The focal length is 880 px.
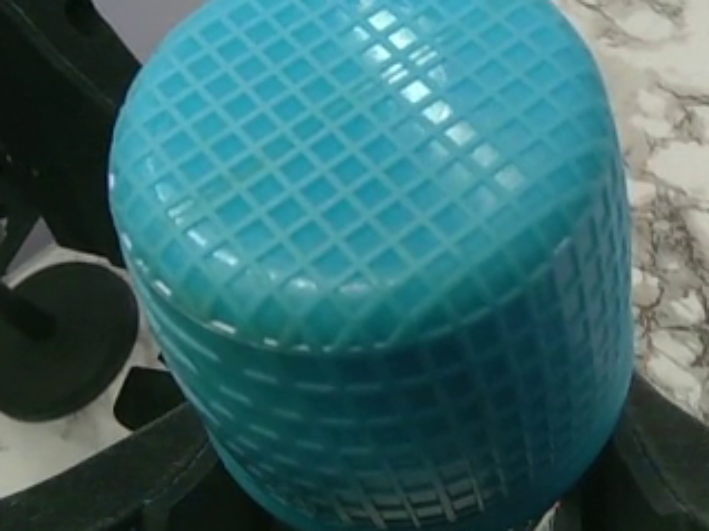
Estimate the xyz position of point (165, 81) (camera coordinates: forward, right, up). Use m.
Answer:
(0.068, -0.014, 0.014)

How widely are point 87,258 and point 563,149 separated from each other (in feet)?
1.980

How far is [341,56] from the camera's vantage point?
0.219 ft

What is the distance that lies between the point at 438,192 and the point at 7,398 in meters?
0.565

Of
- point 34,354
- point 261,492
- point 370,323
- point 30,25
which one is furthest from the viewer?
point 34,354

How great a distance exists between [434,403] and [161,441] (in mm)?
41

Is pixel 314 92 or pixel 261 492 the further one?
pixel 261 492

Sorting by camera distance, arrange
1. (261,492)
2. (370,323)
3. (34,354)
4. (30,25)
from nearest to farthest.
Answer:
(370,323), (261,492), (30,25), (34,354)

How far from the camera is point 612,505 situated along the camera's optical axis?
92mm

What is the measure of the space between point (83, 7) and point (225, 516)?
122 millimetres

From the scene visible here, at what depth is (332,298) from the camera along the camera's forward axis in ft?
0.194

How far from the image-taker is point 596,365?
76mm

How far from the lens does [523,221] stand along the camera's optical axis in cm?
6.0

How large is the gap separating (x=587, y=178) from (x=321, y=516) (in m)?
0.041

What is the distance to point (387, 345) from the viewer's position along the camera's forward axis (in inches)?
2.37

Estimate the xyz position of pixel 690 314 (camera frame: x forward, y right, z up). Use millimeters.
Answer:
(463, 185, -27)

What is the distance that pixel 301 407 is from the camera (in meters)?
0.067

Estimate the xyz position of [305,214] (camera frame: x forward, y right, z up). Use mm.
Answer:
(61, -3, 4)

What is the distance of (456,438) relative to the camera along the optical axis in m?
0.070

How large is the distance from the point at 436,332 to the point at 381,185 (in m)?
0.011

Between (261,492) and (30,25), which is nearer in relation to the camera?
(261,492)

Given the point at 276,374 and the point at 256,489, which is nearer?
the point at 276,374

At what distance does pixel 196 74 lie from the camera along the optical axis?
0.068m
